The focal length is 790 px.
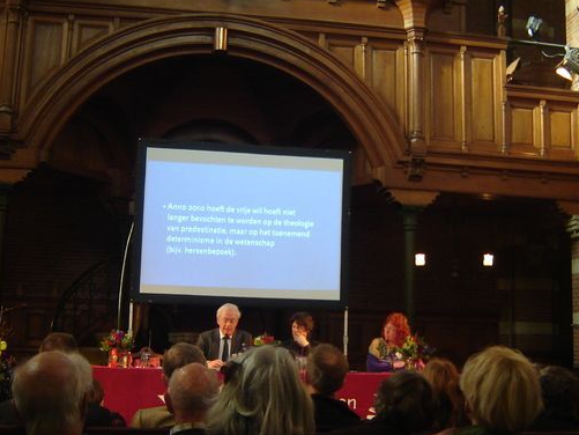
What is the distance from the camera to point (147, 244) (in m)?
8.93

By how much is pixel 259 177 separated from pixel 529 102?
4.39m

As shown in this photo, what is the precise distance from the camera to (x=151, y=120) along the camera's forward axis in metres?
12.3

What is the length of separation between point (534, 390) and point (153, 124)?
1045 centimetres

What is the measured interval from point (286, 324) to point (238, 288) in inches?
139

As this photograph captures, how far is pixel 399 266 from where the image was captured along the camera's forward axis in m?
13.4

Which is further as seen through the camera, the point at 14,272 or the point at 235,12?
the point at 14,272

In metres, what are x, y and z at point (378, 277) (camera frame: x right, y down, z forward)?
(1.50, 1.01, 13.31)

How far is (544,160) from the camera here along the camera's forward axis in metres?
11.0

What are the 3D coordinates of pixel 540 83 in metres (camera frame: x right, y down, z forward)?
(4.62, -2.46, 14.40)

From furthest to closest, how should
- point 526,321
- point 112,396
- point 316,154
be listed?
1. point 526,321
2. point 316,154
3. point 112,396

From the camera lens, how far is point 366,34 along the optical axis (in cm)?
1078

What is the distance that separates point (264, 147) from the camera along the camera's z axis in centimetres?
920

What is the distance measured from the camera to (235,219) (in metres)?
9.07

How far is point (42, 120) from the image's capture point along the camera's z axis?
1022cm

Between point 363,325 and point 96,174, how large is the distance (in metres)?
4.92

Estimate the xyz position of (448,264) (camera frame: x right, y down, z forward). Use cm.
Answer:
(275, 81, 1352)

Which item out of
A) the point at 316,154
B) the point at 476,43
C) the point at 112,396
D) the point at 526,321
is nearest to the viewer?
the point at 112,396

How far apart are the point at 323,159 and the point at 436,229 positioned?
15.5ft

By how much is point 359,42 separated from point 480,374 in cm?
878

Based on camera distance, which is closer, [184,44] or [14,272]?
[184,44]

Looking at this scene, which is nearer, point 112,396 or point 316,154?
point 112,396

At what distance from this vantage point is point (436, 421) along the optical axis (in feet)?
13.3
